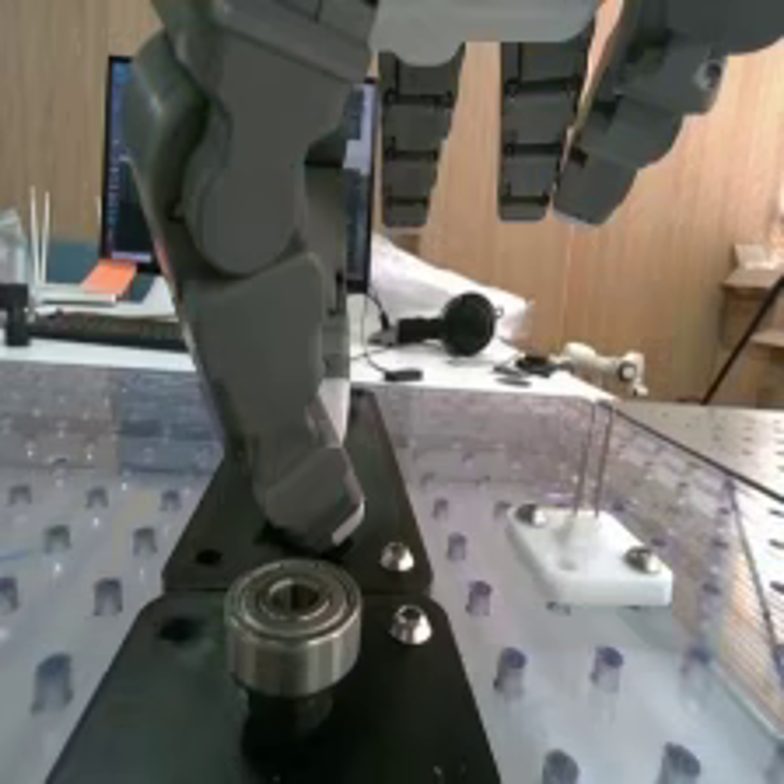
The breadth of the round metal bearing near x=295, y=621 is about 2.2 centimeters.
Along the camera's viewing axis, the round metal bearing near x=295, y=621 is 7.9 centimeters out.
The scene depth at the black plate near x=411, y=701 is 8.8 centimeters.
